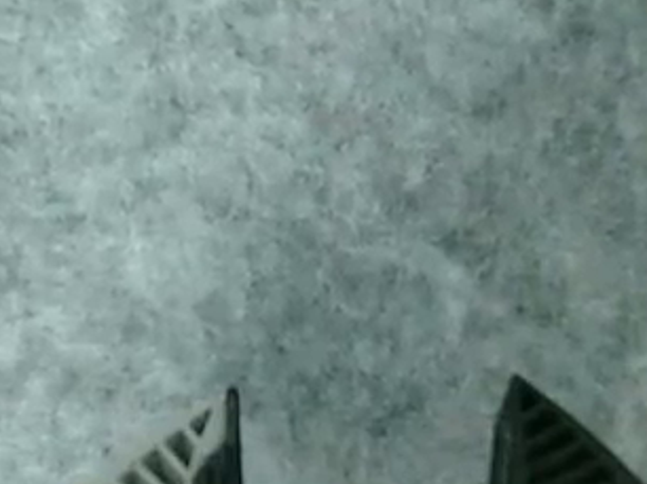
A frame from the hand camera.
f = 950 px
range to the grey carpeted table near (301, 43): 13.0 centimetres
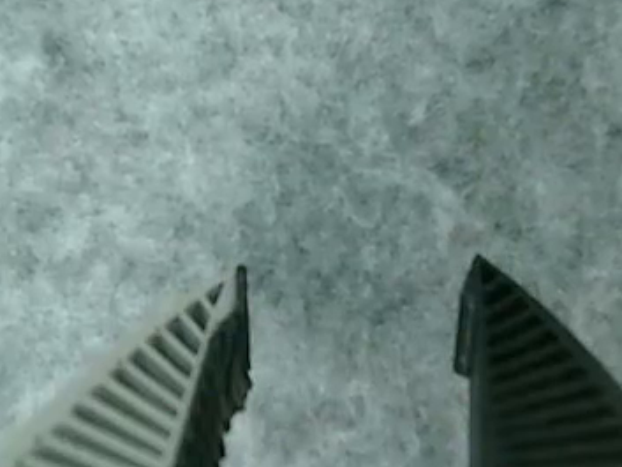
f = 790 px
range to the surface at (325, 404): 14.2 centimetres
